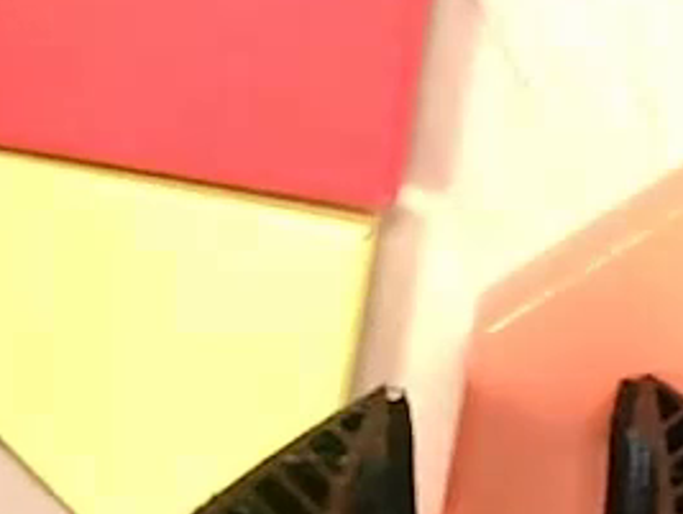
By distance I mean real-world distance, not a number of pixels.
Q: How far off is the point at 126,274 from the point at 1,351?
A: around 1.7cm
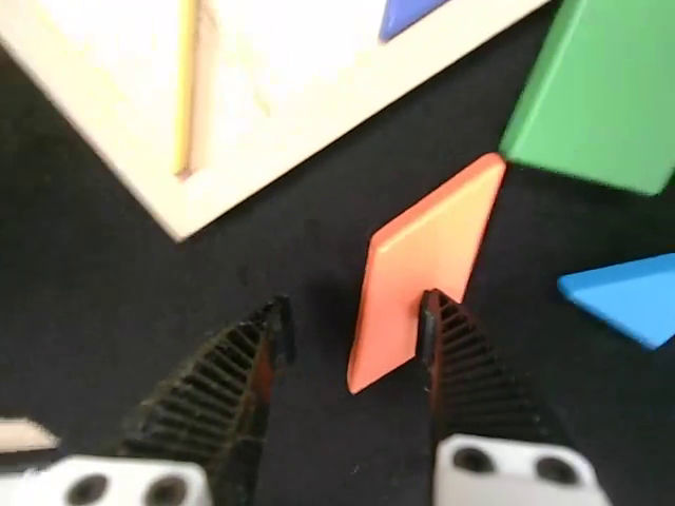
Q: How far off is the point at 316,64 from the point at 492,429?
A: around 7.5cm
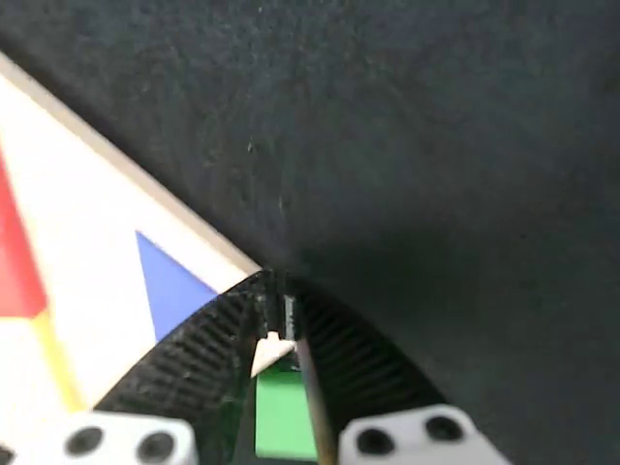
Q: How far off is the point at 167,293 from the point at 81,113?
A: around 5.5cm
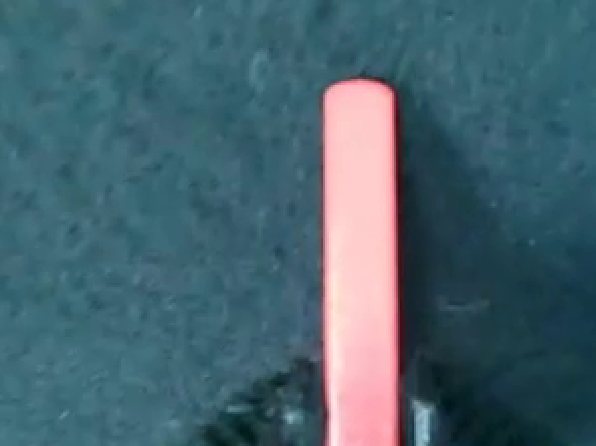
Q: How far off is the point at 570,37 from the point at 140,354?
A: around 8.1cm
